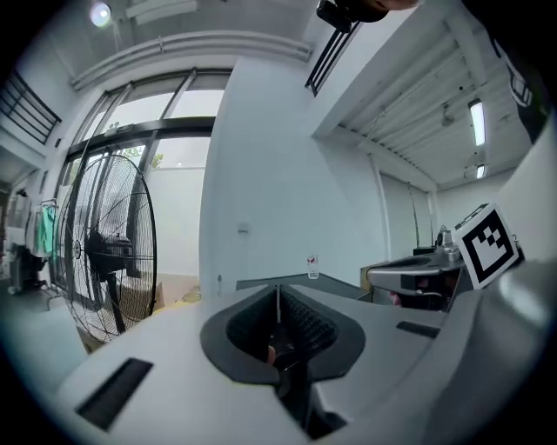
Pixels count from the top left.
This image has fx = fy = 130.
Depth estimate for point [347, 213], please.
1.53 m
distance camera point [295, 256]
1.27 m
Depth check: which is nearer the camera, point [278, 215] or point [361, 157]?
point [278, 215]
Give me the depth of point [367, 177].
1.77 m
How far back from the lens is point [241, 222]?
1.19 m
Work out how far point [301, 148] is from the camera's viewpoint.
1.49 m
